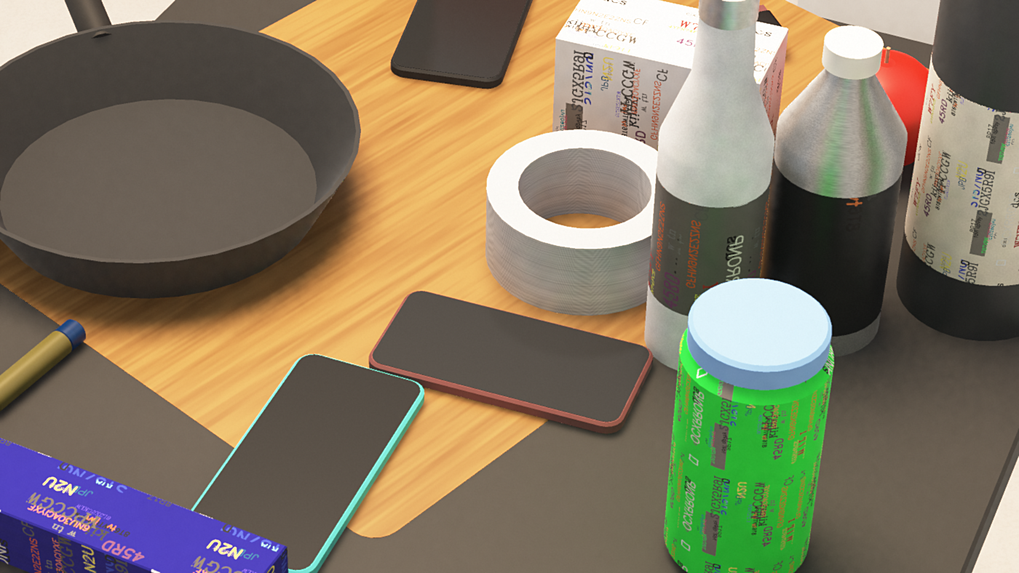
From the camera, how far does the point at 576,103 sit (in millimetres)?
1461

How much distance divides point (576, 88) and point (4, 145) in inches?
13.52

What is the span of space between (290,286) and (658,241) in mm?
223

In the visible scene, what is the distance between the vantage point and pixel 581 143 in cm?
140.7

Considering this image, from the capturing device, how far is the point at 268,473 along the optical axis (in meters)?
1.25

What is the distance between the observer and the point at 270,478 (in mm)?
1245

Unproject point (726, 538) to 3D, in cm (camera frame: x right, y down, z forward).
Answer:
(10.5, 12.2, 117.4)

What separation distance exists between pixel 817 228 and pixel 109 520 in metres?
0.40

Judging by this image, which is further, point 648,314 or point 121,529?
point 648,314

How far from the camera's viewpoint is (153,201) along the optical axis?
1429 mm

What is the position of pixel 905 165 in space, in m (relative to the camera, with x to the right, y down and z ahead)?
(0.238, -0.073, 1.461)

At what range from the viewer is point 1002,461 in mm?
1278

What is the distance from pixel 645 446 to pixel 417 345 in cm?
14.1

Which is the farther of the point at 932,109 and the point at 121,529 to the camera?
the point at 932,109

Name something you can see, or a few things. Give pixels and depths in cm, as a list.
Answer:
- phone (513,361): 131.9 cm

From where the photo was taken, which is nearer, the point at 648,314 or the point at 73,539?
the point at 73,539

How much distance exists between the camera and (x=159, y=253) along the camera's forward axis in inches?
54.79

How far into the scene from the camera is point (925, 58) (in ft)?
5.15
